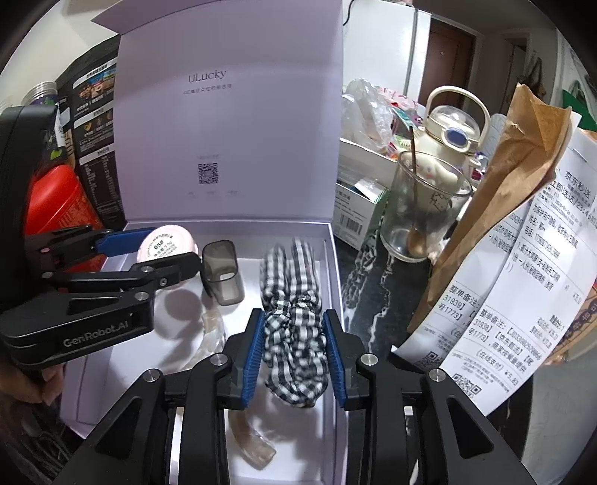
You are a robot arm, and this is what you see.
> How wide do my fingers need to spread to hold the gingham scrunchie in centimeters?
approx. 2.7 cm
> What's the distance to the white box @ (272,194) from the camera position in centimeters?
approx. 19.2 cm
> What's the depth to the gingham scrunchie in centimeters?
approx. 9.6 cm
